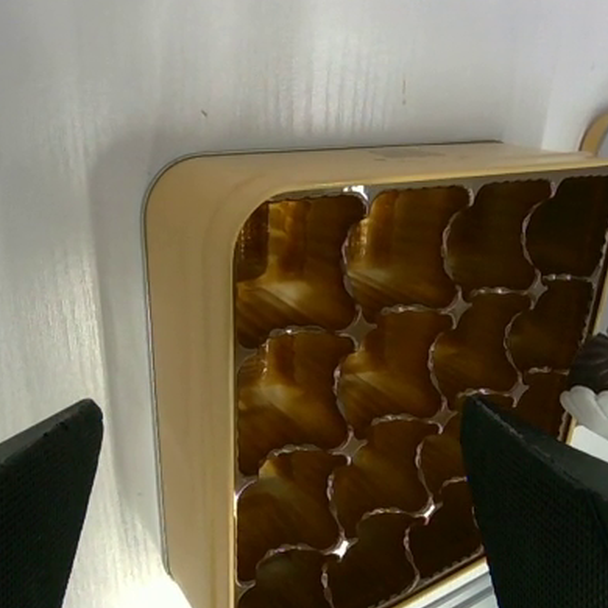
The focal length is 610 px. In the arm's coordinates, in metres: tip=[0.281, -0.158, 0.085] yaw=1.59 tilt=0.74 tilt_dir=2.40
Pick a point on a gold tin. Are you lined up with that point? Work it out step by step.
Gold tin: at (340, 293)
Where the gripper would land, going straight down: (231, 371)
Offset right in the image ~ 0.047 m
Offset up in the image ~ 0.010 m
Image right, in the arm's axes = (cos(yaw), sin(yaw)) = (cos(1.59), sin(1.59)) = (-0.019, 1.000)
Image up, in the arm's axes = (-sin(yaw), cos(yaw)) = (-1.000, -0.019)
Move = offset right * image right + offset up * image up = 0.047 * (-0.019, 1.000) + 0.010 * (-1.000, -0.019) = (-0.011, 0.047) m
Goal = tip + move = (0.281, -0.158) + (-0.011, 0.047) = (0.270, -0.111) m
Length of the move = sqrt((-0.011)**2 + 0.047**2) = 0.048 m
Lined up (within 0.02 m)? 0.048 >= 0.02, so no
